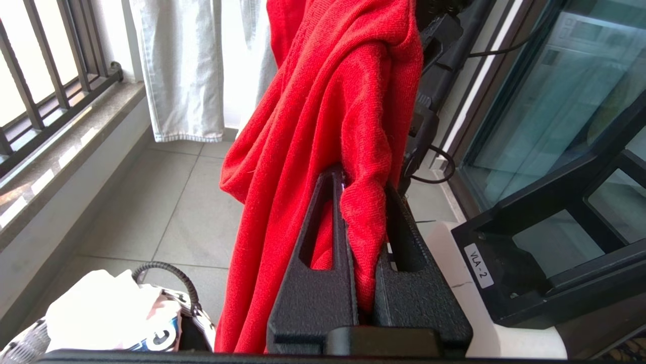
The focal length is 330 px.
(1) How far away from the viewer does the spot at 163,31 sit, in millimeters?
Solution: approx. 746 mm
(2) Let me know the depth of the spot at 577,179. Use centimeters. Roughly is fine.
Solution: approx. 26 cm
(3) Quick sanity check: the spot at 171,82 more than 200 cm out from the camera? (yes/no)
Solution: no
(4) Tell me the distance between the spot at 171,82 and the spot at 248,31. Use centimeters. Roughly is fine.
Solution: approx. 23 cm
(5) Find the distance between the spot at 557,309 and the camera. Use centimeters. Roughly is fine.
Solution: approx. 22 cm
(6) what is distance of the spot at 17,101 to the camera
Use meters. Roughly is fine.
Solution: approx. 0.87 m
